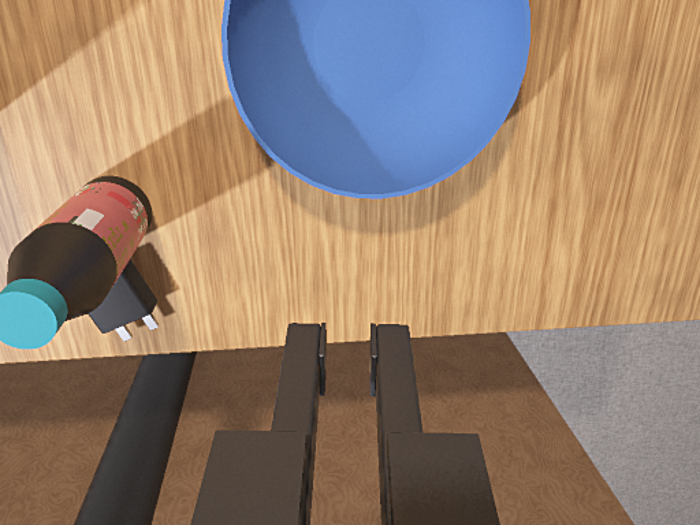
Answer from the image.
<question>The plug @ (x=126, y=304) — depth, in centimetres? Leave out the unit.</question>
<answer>38.7</answer>
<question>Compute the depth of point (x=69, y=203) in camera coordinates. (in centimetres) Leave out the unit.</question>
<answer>32.2</answer>
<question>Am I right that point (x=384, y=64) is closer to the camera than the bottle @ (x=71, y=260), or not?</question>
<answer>No.</answer>
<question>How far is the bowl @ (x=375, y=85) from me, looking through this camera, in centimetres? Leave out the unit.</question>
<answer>35.9</answer>
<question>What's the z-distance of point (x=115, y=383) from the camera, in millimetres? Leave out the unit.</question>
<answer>862</answer>
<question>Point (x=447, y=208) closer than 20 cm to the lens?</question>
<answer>No.</answer>
